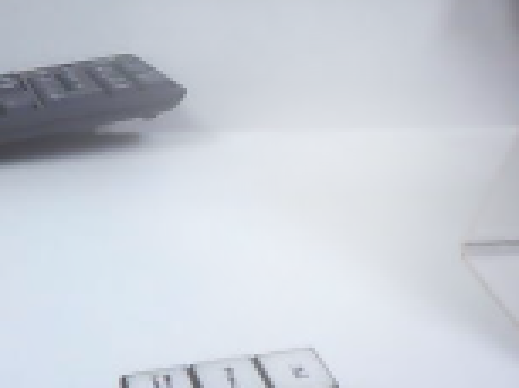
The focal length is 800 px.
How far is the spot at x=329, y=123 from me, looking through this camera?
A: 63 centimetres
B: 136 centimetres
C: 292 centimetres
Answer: A
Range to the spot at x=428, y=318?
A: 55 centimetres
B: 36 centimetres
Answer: B
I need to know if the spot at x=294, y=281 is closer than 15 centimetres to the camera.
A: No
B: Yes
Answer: A
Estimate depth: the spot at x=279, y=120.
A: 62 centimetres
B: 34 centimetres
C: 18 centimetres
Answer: A
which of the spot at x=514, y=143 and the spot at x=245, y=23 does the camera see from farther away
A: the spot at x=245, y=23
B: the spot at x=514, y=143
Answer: A
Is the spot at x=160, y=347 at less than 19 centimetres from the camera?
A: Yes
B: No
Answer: B
